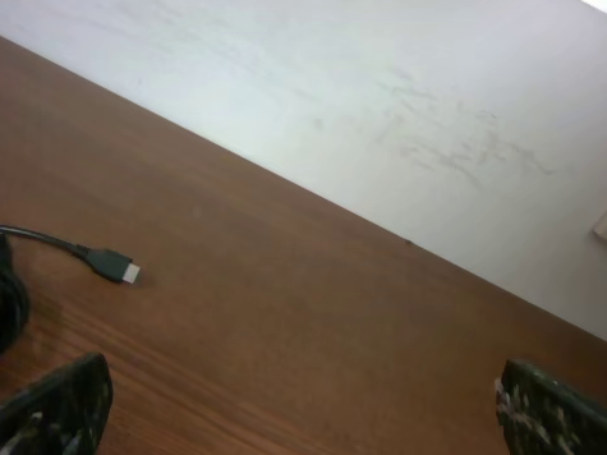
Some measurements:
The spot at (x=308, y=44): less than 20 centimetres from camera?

nope

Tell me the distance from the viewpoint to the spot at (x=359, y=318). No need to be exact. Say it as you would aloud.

forty-two centimetres

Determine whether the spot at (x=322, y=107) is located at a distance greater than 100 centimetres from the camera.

nope

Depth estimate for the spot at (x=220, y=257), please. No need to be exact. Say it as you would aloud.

forty-one centimetres

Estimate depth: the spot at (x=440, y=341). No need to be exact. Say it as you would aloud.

forty-five centimetres

